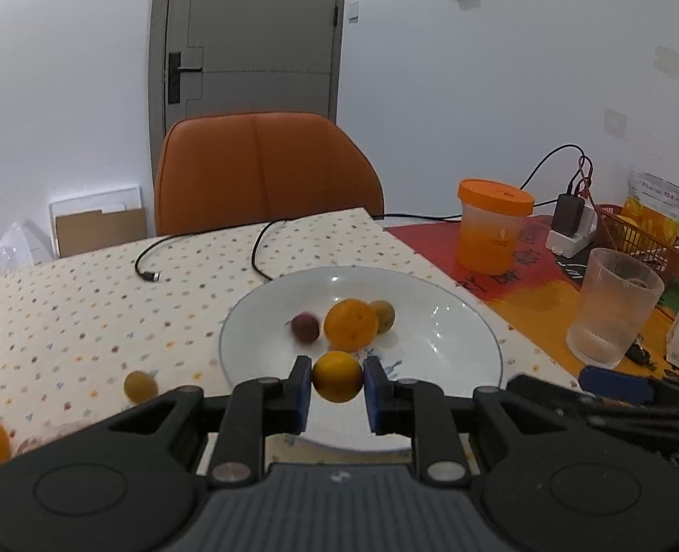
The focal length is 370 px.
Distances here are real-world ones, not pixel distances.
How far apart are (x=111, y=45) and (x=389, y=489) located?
1.737 metres

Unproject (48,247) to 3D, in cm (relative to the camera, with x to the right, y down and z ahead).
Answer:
(-133.2, -13.4, 128.5)

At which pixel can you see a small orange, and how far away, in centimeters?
(337, 376), 13.2 centimeters

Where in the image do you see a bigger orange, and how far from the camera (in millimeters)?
(351, 324), 286 millimeters

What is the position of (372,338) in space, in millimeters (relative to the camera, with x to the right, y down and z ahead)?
(26, 50, 292)

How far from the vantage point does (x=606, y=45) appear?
1.695ft

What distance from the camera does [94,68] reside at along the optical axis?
1105 millimetres

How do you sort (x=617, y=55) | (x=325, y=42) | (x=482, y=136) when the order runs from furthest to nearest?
(x=325, y=42)
(x=482, y=136)
(x=617, y=55)

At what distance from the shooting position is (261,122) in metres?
0.690

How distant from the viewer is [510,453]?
61 mm

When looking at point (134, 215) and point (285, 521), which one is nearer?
point (285, 521)

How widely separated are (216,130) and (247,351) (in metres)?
0.506

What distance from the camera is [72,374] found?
0.240 meters

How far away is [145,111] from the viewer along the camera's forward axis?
51.55 inches

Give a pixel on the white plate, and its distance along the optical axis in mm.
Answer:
[447, 343], 294 mm

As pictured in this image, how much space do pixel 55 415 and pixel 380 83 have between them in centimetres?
148.0

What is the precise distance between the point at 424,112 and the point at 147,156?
1169 mm

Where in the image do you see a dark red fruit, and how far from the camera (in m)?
(305,327), 0.288 m

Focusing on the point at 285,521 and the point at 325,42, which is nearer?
the point at 285,521

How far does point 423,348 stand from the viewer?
11.91 inches

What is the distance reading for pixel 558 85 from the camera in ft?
2.213
